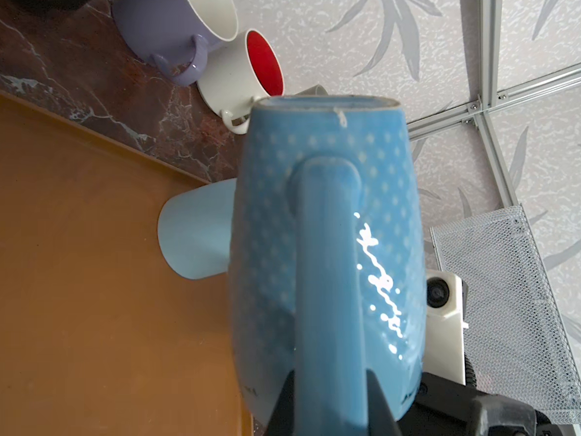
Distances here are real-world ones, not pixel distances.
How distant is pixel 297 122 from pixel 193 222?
0.751 ft

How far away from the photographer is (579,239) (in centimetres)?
60.3

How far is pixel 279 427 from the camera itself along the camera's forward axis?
0.233 feet

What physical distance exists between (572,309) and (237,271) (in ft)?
2.481

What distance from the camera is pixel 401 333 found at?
0.105 metres

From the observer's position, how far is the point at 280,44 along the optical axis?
568mm

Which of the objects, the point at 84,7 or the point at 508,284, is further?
the point at 508,284

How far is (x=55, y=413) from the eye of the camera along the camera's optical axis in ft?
0.750

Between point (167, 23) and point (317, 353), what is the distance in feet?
1.086

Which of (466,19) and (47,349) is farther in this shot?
(466,19)

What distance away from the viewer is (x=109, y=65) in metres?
0.318

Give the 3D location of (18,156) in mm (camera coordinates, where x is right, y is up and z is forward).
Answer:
(-176, 39, 241)

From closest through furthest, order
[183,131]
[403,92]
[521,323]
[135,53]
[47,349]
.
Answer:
[47,349]
[135,53]
[183,131]
[521,323]
[403,92]

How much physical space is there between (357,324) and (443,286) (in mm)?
203

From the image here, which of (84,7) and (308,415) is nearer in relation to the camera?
(308,415)

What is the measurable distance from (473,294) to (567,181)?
0.304 meters

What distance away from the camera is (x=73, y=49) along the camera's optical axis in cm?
29.3

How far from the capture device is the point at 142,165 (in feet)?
1.048

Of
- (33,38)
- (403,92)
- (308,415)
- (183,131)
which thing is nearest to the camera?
(308,415)

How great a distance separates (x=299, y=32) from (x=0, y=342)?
20.53 inches

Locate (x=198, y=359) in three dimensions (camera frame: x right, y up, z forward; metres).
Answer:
(-0.083, -0.123, 0.330)

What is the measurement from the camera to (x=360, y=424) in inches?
2.61

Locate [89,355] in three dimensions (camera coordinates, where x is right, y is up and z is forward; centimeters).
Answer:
(-13.5, -8.7, 25.2)
